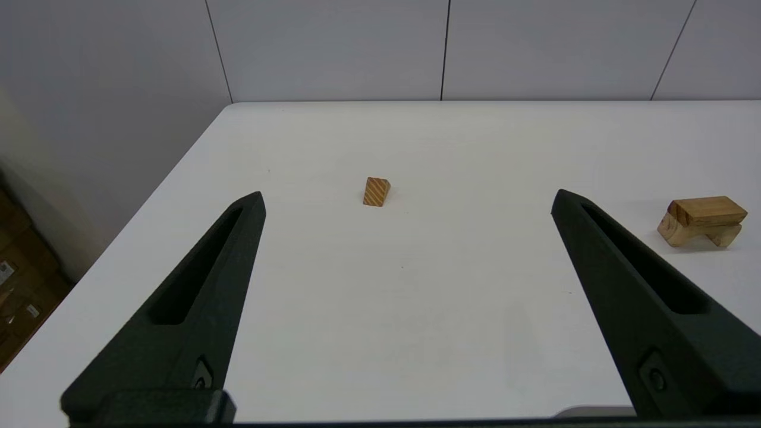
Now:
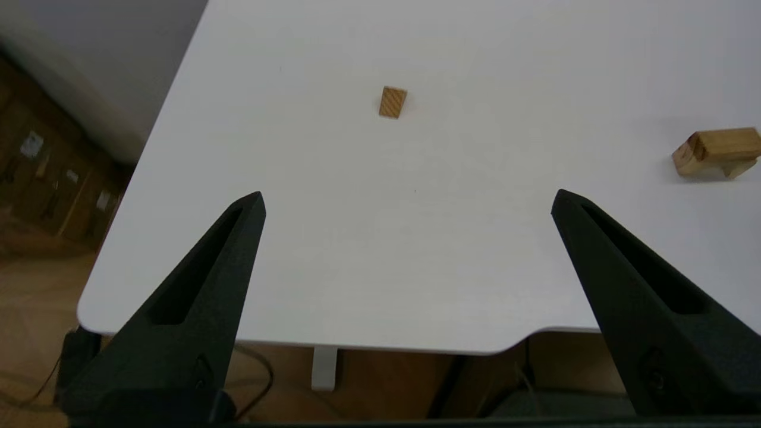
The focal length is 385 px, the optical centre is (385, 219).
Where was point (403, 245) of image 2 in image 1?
[391, 321]
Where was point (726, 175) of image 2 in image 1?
[717, 244]
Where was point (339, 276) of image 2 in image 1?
[317, 357]
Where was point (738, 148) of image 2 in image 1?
[718, 212]
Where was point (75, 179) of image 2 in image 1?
[34, 315]
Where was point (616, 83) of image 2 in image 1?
[586, 176]
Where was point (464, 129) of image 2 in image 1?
[448, 213]
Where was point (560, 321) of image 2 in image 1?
[586, 400]
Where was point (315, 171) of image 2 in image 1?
[297, 253]
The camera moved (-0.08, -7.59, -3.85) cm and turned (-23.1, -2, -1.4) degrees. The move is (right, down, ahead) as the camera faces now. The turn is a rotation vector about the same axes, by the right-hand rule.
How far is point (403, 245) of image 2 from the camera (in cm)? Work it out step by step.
Same point in image 1: (391, 321)
Lens distortion: small
Corrected for the turn = (391, 321) rotated by (23.1, 2, 1.4) degrees = (404, 163)
Disparity in y = 163 − 245 = -82 px
Pixels from centre = 163 − 219 = -56 px
Depth = (focal length × move down − pixels from centre × move ahead) ÷ disparity = (385 × (-7.59) − (-56) × (-3.85)) ÷ (-82) = (-2922.15 − 215.6) ÷ (-82) = -3137.75 ÷ (-82) = 38.3 cm
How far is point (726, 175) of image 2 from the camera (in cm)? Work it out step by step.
Same point in image 1: (717, 244)
Lens distortion: small
Corrected for the turn = (717, 244) rotated by (23.1, 2, 1.4) degrees = (761, 91)
Disparity in y = 91 − 175 = -84 px
Pixels from centre = 91 − 219 = -128 px
Depth = (focal length × move down − pixels from centre × move ahead) ÷ disparity = (385 × (-7.59) − (-128) × (-3.85)) ÷ (-84) = (-2922.15 − 492.8) ÷ (-84) = -3414.95 ÷ (-84) = 40.7 cm
